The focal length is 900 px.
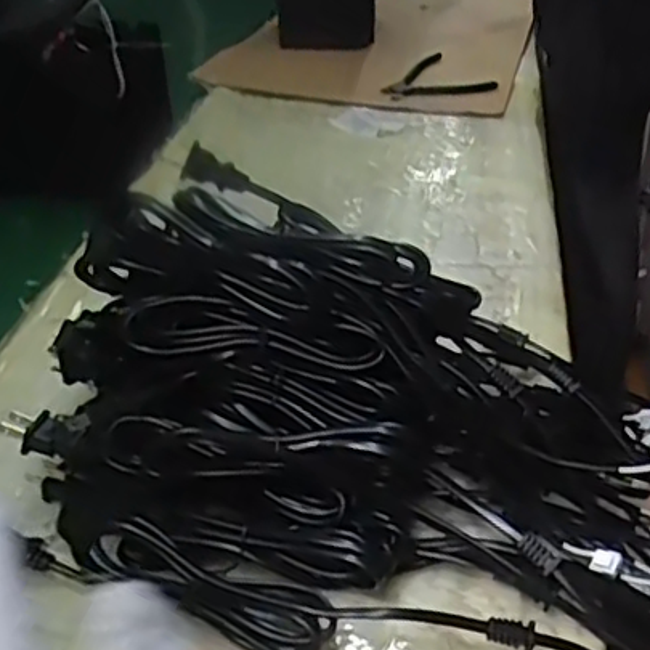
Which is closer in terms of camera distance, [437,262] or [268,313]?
[268,313]

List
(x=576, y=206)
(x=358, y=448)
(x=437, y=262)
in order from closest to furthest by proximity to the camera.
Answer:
(x=358, y=448) < (x=437, y=262) < (x=576, y=206)

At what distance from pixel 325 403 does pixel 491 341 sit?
136mm

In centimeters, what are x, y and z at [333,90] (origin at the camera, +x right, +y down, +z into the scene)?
(1.2, -29.4, 113.8)

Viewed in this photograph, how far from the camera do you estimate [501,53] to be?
4.209ft

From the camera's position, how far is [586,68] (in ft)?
4.43

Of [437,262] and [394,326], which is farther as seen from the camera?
[437,262]

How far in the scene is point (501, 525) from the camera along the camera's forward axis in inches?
19.06

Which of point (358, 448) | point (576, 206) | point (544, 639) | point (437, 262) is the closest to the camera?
point (544, 639)

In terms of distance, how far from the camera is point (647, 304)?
1.94 metres

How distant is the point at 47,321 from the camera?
701 mm

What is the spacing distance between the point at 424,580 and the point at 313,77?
0.82 meters

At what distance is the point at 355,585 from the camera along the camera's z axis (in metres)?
0.47

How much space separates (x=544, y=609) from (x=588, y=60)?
1080 millimetres

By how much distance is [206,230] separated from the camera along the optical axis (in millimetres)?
518

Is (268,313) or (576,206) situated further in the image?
(576,206)

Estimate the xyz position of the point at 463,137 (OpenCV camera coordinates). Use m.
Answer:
(0.161, -0.218, 1.033)

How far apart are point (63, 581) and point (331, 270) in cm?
21.8

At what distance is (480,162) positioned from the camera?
3.154 ft

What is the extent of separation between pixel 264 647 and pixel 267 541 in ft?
0.18

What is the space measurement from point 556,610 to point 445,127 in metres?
0.72

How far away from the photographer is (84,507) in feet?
1.68

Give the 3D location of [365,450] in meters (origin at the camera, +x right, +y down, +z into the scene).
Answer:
(0.022, 0.067, 0.478)
